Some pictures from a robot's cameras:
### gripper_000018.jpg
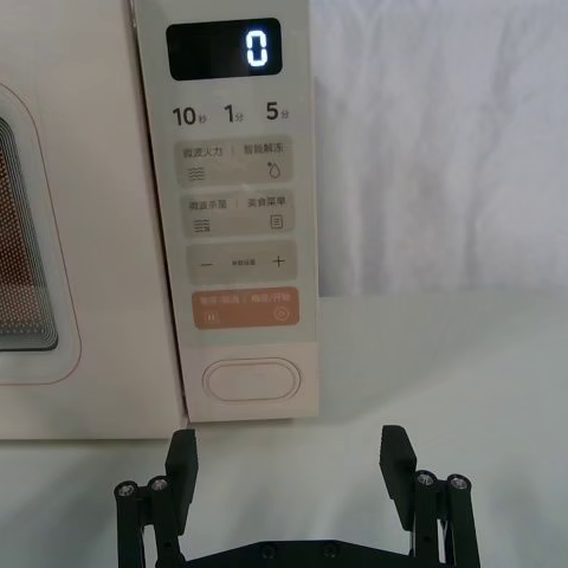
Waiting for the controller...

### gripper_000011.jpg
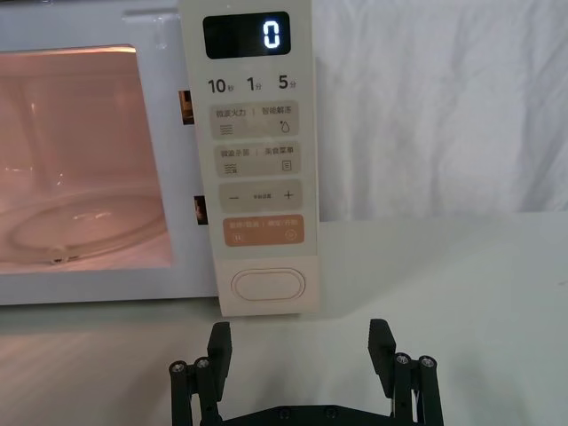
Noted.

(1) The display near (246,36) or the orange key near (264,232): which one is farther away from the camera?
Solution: The orange key.
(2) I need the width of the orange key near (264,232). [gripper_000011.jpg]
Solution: 2.2 cm.
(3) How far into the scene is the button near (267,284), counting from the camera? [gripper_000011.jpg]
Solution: 27.1 cm.
